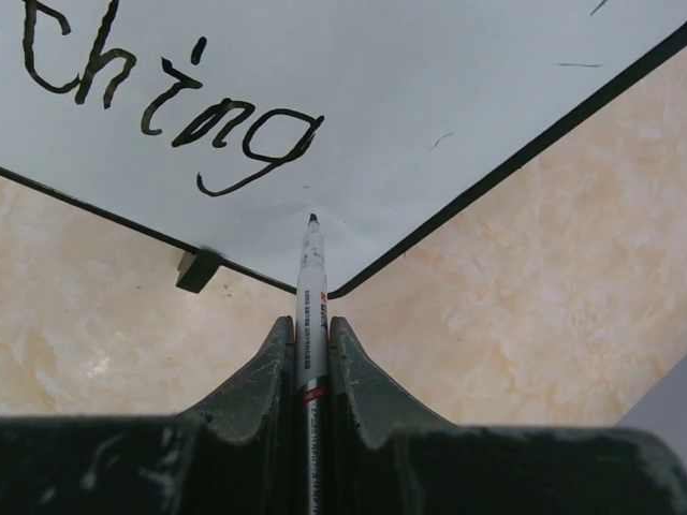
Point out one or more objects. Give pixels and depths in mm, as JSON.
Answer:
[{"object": "white marker", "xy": [311, 283], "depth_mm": 151}]

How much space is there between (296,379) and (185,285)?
0.171 meters

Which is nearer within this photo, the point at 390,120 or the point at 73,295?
the point at 390,120

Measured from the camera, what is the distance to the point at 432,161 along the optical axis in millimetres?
174

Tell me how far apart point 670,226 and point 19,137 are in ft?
1.481

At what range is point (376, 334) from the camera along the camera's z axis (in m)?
0.319

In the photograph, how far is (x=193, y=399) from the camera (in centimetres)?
28.5

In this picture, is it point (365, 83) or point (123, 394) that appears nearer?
point (365, 83)

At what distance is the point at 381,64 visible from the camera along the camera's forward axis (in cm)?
14.2

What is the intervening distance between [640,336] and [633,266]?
0.230 ft

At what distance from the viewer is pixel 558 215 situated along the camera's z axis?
0.345 metres

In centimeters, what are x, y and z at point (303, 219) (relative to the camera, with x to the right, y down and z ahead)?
(-1.8, -1.7, 21.1)

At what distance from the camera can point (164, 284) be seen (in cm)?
26.3

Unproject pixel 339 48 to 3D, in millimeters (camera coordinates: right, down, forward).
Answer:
(-1, -62, 139)

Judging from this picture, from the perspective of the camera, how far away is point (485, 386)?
0.365 m

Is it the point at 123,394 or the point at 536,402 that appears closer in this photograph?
the point at 123,394

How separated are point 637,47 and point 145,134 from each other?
164 mm

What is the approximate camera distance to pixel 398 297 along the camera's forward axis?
318 mm
